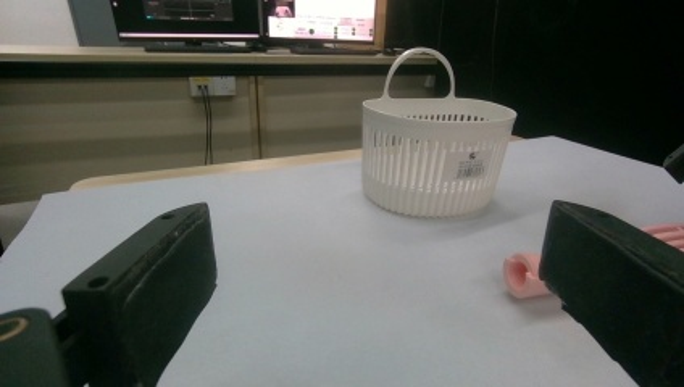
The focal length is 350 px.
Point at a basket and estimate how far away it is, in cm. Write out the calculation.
Location: (436, 139)
Edge pixels: (363, 116), (502, 156)
Apparent size = sqrt((502 - 363)**2 + (156 - 116)**2) = 145 px
Real size ~ 14.1 cm
Depth = focal length * real size / apparent size = 350 * 14.1 / 145 = 34.0 cm
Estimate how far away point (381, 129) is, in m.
0.329
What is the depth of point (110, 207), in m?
0.347
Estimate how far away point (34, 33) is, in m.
3.273
